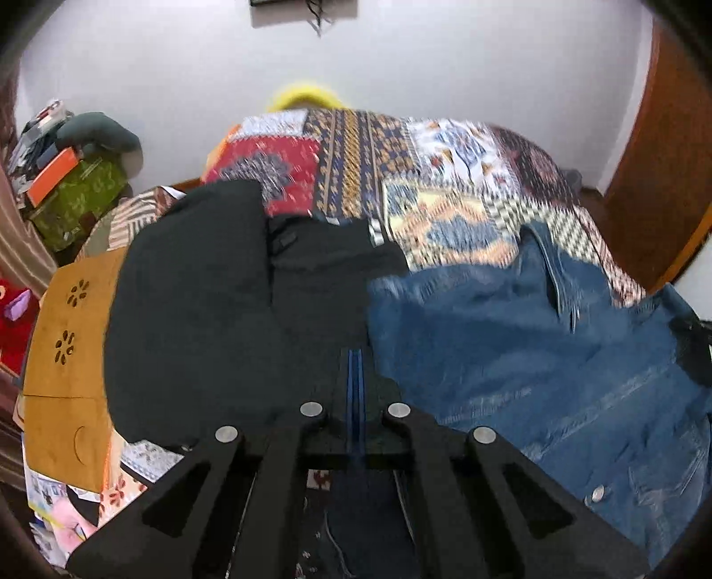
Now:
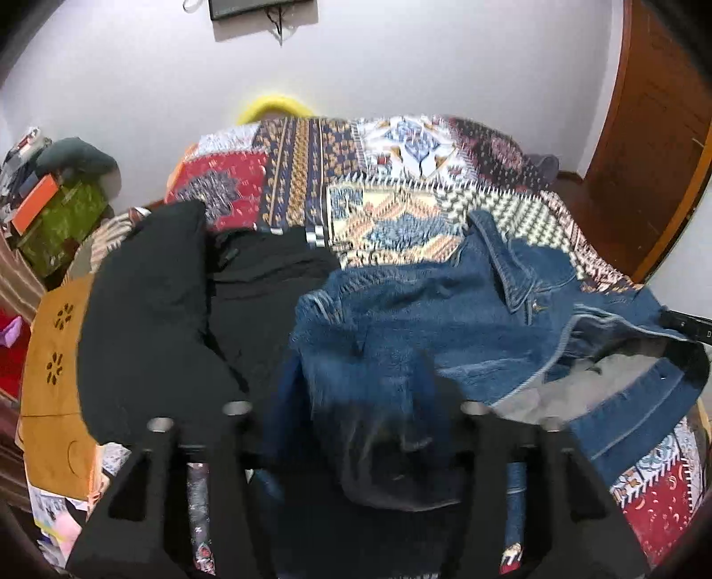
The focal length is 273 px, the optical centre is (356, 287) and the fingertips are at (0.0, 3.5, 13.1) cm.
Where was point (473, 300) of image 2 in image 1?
[531, 305]
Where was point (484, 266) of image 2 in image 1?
[540, 274]
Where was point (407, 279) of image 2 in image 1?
[483, 283]
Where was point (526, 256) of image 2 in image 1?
[569, 267]
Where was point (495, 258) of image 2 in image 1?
[550, 268]
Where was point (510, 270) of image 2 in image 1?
[561, 280]
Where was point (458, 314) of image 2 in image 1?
[520, 317]
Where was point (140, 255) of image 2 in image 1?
[191, 234]
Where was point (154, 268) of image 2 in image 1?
[210, 250]
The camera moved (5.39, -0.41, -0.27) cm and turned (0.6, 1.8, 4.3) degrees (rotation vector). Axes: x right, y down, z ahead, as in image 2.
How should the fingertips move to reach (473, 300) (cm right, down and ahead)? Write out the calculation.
In image 1: (531, 305)
Lens distortion: too large to triangulate
Depth by eye ≈ 21.7 cm
Right of the camera ≈ 10.0 cm
Down from the camera ≈ 1.2 cm
From the fingertips = (right, down, depth) - fingertips = (10.0, 1.2, 21.7) - (0.0, 3.5, 13.1) = (10.0, -2.3, 8.6) cm
Between the fingers? no
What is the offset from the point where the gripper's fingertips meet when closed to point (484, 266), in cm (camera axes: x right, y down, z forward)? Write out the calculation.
In image 1: (540, 274)
Lens distortion: too large to triangulate
Depth by eye ≈ 22.6 cm
Right of the camera ≈ 11.5 cm
Down from the camera ≈ -1.9 cm
From the fingertips = (right, down, depth) - fingertips = (11.5, -1.9, 22.6) - (0.0, 3.5, 13.1) = (11.5, -5.4, 9.5) cm
Between the fingers? no
